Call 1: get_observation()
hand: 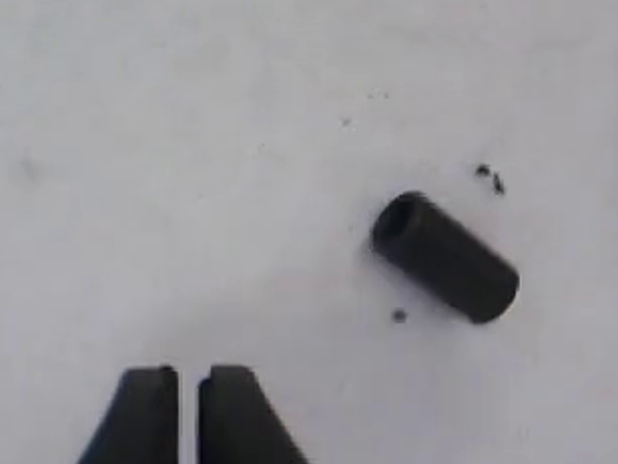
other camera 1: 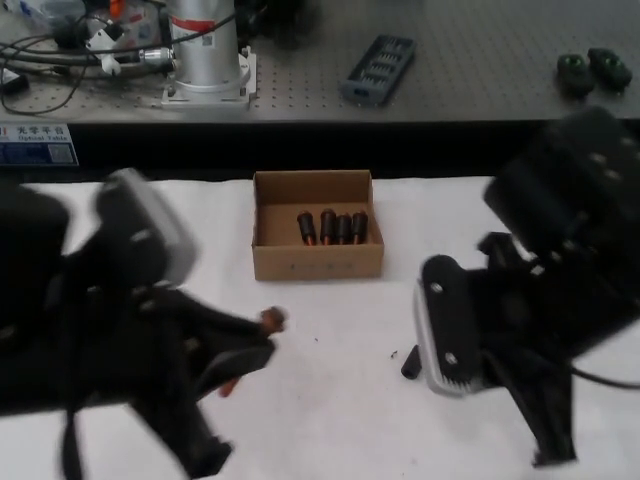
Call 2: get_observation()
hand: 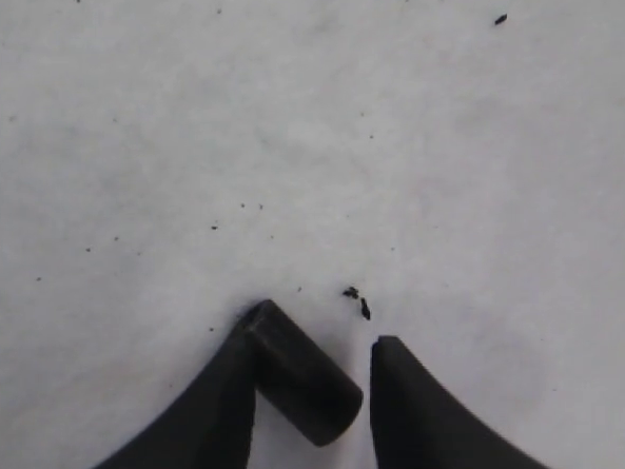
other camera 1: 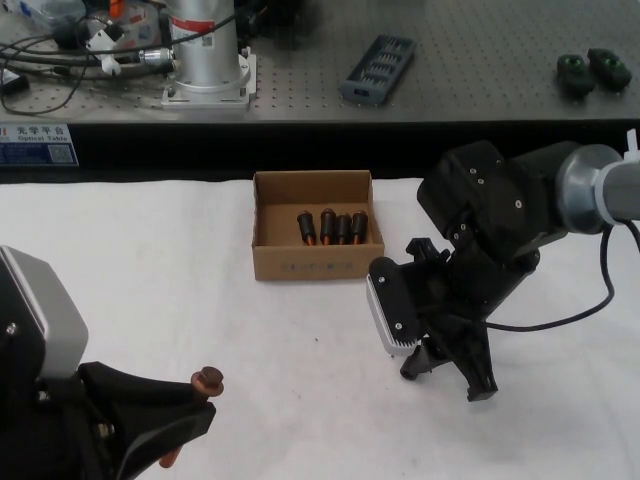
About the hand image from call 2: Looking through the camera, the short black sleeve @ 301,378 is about 13 cm away.
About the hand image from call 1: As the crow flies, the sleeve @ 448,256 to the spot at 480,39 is 6 cm.
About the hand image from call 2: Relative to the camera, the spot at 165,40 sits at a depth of 12 cm.
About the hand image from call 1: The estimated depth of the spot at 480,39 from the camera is 26 cm.
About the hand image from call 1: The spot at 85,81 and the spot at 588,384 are 17 cm apart.
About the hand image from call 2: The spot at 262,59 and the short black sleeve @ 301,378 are 8 cm apart.
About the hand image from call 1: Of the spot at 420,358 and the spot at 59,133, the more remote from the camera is the spot at 420,358.
